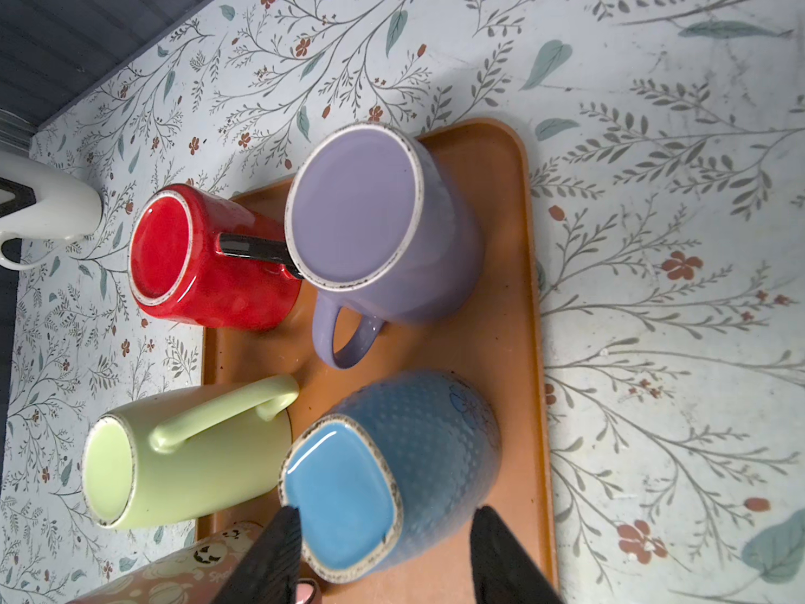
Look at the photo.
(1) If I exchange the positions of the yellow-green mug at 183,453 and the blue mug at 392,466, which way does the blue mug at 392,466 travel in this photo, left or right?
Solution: left
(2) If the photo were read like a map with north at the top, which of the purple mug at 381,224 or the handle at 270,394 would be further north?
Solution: the purple mug
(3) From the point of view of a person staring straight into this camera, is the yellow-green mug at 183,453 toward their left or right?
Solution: right
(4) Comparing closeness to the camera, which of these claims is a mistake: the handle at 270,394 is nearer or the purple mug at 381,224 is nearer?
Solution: the handle is nearer
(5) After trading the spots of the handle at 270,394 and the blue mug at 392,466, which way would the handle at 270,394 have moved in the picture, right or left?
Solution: right
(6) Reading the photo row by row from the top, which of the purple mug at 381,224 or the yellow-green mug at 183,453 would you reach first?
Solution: the purple mug
